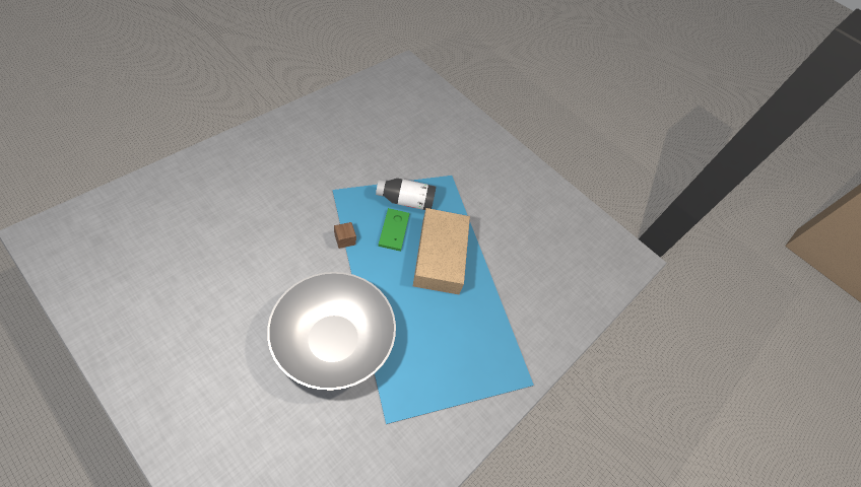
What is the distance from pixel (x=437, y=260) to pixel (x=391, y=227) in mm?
116
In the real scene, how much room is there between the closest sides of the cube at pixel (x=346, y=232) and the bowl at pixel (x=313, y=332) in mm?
76
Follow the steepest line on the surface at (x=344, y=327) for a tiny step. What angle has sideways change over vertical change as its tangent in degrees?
90
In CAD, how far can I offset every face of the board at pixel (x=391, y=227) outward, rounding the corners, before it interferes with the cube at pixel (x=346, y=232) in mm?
39
